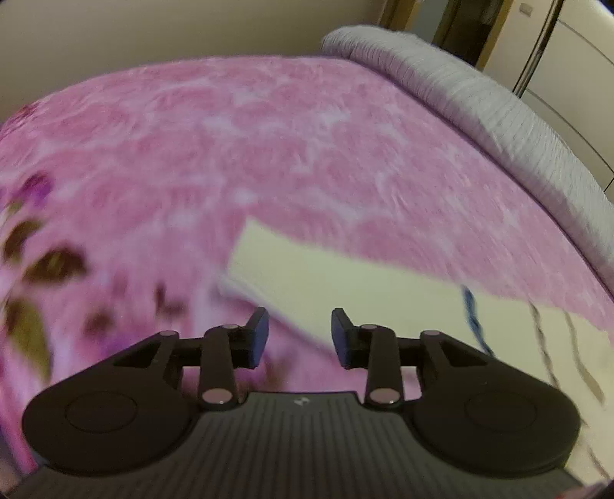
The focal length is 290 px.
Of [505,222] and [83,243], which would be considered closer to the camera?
[83,243]

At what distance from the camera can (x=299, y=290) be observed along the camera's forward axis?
21.7 cm

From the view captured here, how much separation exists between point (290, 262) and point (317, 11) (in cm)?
170.7

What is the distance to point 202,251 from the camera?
0.684 ft

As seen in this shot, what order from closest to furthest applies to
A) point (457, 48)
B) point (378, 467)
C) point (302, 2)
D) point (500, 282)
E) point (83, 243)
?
1. point (378, 467)
2. point (83, 243)
3. point (500, 282)
4. point (302, 2)
5. point (457, 48)

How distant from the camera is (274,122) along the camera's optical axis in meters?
0.350

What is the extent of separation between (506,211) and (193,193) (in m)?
0.516

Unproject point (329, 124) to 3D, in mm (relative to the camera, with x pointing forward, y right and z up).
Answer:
(396, 42, 184)

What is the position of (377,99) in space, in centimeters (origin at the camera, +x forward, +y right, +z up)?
(53.3, 16.3, 31.4)

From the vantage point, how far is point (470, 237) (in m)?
0.342

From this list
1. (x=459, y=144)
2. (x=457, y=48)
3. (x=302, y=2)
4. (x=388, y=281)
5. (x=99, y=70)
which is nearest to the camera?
(x=388, y=281)

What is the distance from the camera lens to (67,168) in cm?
20.3

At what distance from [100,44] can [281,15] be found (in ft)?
3.101

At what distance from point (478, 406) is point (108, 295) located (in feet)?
0.683

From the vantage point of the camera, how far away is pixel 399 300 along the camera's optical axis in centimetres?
24.3

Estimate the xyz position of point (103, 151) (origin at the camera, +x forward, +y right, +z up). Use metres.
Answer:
(0.229, -0.202, 0.099)

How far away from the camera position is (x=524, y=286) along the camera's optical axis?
32.1cm

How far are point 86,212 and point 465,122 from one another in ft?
2.624

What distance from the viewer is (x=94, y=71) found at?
769 mm

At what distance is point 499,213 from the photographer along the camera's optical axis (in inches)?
16.33

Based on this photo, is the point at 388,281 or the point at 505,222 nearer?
the point at 388,281

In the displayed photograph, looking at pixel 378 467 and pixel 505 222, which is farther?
pixel 505 222

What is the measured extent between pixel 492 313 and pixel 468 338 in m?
0.064
